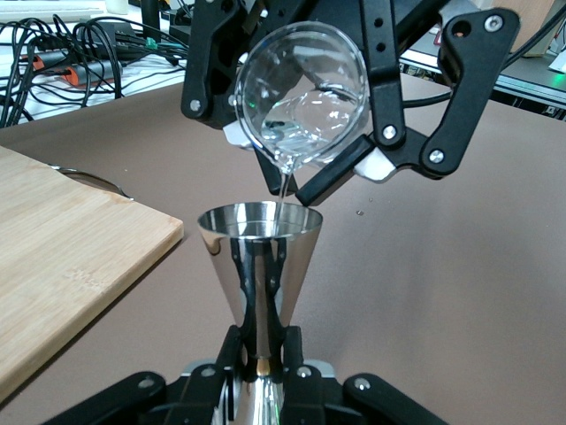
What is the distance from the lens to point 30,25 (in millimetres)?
580

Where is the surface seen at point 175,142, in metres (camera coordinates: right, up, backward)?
(-0.152, 0.101, -0.469)

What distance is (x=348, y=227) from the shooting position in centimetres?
38.2

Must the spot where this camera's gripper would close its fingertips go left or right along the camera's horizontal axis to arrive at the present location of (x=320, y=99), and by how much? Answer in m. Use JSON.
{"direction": "right", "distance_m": 0.026}

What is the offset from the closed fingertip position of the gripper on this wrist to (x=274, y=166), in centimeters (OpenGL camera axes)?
(0.5, 8.6, -0.4)

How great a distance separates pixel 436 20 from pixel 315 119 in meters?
0.07

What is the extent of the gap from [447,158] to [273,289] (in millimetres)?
92

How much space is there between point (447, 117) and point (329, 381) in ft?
0.38

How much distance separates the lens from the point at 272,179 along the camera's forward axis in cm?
17.3

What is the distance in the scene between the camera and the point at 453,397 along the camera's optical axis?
24.0 cm

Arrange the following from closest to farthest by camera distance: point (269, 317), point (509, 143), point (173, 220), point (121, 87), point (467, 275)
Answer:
point (269, 317), point (173, 220), point (467, 275), point (121, 87), point (509, 143)

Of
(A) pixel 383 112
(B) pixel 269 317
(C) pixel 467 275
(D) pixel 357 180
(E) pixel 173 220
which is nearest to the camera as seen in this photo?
(B) pixel 269 317

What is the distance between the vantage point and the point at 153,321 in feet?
0.81

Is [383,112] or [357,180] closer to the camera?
[383,112]

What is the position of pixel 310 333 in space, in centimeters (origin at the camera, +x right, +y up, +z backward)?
(1.9, -9.0, -26.2)

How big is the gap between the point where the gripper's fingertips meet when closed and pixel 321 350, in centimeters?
10.2

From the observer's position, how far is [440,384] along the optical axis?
24.6 cm

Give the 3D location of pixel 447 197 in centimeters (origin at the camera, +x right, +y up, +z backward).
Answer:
(22.5, 2.5, -47.7)

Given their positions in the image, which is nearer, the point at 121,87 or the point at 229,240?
the point at 229,240

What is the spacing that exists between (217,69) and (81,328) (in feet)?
0.62

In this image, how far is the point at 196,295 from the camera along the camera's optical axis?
271 millimetres

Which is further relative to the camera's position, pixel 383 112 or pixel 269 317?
pixel 383 112

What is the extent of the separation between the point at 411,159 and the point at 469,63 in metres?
0.04

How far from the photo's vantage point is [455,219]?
1.423 ft

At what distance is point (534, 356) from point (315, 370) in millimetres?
261

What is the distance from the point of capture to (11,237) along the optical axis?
0.860 feet

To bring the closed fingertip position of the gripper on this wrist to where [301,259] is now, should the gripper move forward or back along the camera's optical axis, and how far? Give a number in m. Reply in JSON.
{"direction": "back", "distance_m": 0.037}
